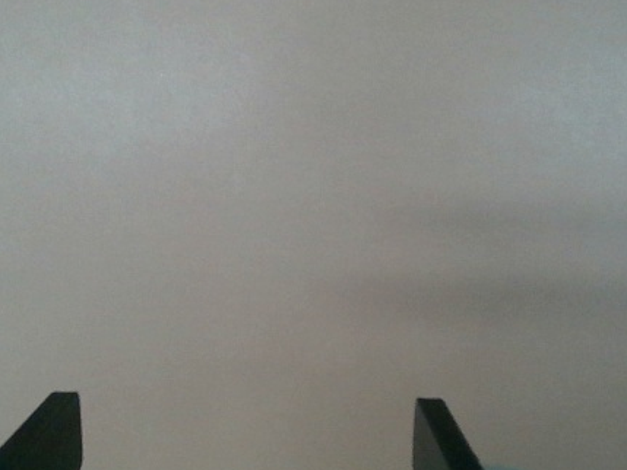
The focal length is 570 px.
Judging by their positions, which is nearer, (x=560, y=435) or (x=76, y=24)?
(x=76, y=24)

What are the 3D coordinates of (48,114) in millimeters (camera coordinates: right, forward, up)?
(-291, 601, 132)

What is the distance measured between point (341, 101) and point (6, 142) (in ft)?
1.219

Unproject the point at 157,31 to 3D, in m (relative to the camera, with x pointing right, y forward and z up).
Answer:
(-0.168, 0.590, 0.219)

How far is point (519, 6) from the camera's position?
0.593m

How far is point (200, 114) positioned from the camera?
1.982ft

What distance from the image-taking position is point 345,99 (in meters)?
0.605

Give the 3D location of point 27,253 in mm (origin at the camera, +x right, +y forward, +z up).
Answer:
(-324, 623, -21)

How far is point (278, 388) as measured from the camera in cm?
64.9

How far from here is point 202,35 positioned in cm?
59.2

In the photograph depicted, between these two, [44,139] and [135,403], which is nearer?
[44,139]

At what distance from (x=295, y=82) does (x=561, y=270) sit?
35.5cm

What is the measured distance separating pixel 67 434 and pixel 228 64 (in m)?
0.512

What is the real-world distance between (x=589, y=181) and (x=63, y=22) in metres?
0.592

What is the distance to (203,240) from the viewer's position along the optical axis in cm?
62.4

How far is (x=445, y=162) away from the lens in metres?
0.616

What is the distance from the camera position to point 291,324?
0.639 metres

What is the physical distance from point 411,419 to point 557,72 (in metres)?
0.412

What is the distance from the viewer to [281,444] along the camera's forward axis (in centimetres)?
65.8

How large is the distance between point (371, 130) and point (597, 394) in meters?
0.388
